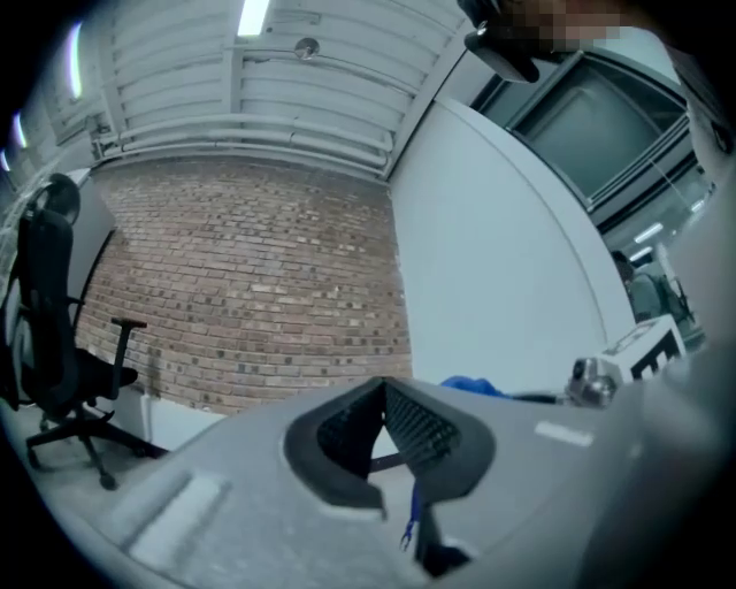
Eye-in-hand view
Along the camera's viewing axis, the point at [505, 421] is 48 mm out.
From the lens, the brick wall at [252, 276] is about 907 mm away.
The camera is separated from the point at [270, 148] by 1186 mm.
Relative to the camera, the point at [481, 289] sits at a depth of 711 mm.
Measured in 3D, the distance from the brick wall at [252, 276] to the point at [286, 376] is 610 mm.
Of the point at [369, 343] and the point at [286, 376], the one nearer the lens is the point at [286, 376].
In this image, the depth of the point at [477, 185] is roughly 735 mm.
